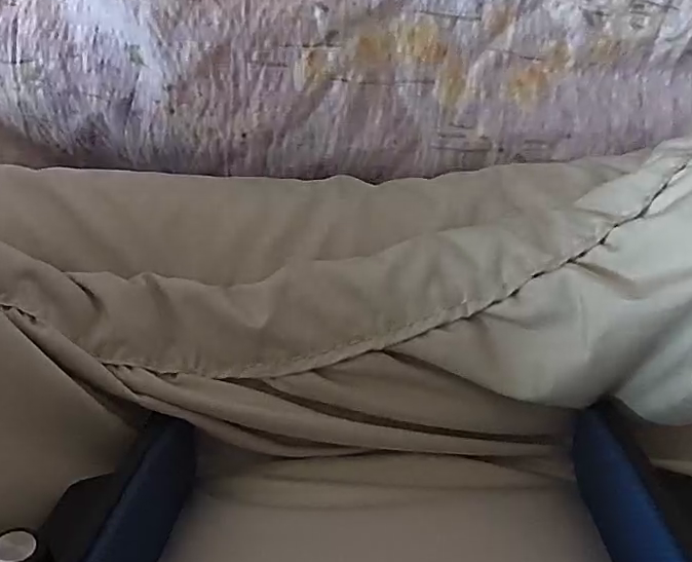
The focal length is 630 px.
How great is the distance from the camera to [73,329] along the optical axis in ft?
0.346

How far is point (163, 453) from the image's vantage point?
3.86 inches

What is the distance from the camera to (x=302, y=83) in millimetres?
135

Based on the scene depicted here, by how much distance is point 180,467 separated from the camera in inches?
4.05

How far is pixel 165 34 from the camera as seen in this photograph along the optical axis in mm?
126

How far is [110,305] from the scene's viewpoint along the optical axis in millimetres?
107

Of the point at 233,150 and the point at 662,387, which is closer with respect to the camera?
the point at 662,387

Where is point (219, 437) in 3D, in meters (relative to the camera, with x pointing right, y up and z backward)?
(-0.022, -0.027, -0.108)

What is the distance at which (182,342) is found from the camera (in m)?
0.108

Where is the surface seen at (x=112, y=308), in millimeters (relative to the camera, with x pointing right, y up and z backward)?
(-41, -5, -107)

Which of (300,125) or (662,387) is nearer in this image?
(662,387)

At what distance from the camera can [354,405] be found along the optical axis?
0.107 meters

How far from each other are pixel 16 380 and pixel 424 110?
0.100 metres

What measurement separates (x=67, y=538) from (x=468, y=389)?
2.76 inches

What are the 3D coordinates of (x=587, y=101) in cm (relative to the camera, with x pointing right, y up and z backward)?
(5.5, 4.1, -13.4)

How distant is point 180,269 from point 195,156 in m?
0.037

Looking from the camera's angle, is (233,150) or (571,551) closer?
(571,551)

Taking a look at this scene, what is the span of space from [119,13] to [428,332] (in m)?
0.093

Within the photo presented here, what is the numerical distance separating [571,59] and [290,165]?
0.069 meters

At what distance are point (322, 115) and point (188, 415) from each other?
7.2cm

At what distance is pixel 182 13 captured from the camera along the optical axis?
123 mm
